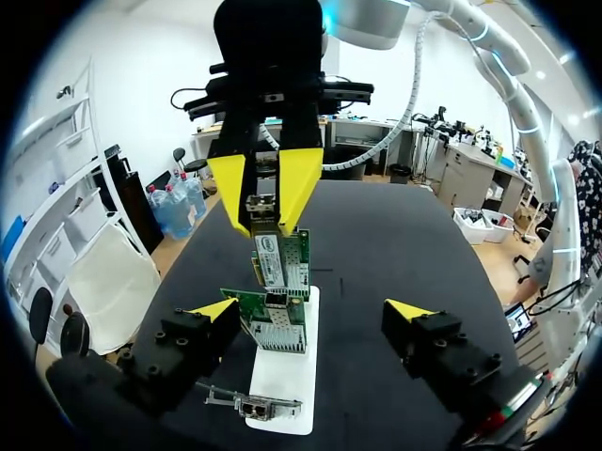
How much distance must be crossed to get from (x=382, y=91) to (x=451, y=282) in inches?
109.55

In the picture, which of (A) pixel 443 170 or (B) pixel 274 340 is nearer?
(B) pixel 274 340

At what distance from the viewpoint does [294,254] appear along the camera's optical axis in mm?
209

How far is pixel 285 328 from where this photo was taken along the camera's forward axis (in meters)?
0.158

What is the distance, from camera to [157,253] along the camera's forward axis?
4.595 ft

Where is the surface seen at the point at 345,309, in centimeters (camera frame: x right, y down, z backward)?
(5.4, 12.2, -28.3)

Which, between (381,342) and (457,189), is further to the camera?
(457,189)

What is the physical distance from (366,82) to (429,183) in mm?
1614

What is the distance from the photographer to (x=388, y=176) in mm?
2524

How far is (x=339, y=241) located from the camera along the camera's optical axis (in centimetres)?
40.4

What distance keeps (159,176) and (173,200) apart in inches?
29.46

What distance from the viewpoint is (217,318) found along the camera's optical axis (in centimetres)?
7.7

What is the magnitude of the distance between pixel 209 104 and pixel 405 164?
2.845m

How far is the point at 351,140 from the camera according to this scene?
2.435 m

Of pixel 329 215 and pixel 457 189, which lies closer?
pixel 329 215

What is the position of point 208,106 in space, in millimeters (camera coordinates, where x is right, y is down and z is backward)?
(-84, -102, -124)

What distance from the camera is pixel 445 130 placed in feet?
4.833
